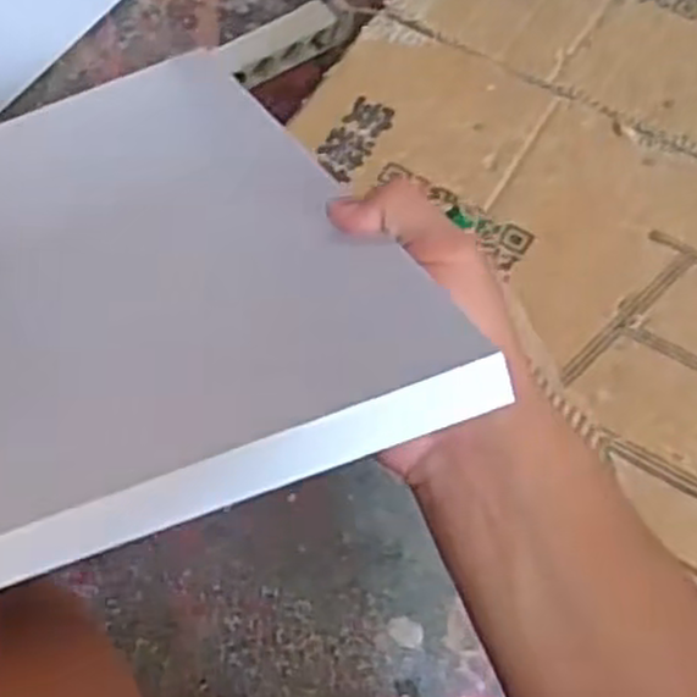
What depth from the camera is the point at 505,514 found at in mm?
359

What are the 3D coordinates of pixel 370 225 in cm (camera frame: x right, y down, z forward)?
(0.7, -5.0, 37.5)

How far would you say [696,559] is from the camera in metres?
0.497

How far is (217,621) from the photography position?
82.1cm

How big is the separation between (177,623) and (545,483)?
0.544m

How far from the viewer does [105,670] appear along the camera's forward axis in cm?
38.4

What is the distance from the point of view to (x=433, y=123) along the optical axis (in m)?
0.602

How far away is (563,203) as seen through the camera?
0.582 m

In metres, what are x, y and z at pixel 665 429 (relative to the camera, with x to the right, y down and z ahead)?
(0.161, 0.040, 0.530)

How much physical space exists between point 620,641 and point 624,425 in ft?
0.639

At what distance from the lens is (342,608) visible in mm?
848

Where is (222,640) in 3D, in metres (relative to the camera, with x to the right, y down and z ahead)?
(-0.113, 0.253, 0.816)

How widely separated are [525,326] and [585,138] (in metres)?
0.142

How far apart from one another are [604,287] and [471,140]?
0.123m

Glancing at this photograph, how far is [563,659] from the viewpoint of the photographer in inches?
13.83

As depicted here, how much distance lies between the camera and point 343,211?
381 millimetres

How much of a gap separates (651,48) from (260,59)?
55.0 centimetres
